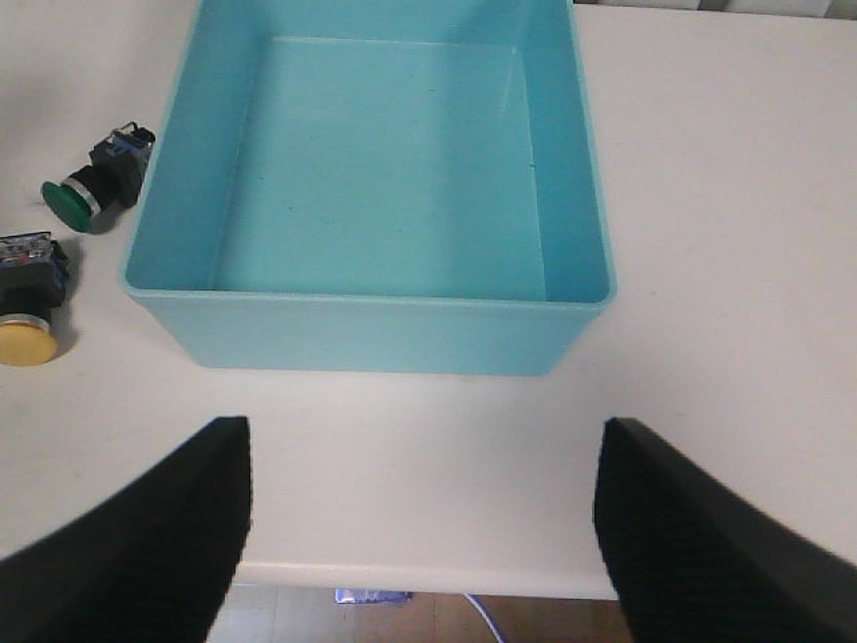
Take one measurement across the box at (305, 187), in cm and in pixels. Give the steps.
True size: about 23.4 cm
Edges: (145, 187), (597, 187)
Apparent size = 597 - 145 = 452 px
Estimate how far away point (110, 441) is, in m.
0.376
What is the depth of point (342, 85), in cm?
51.5
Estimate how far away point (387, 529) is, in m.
0.359
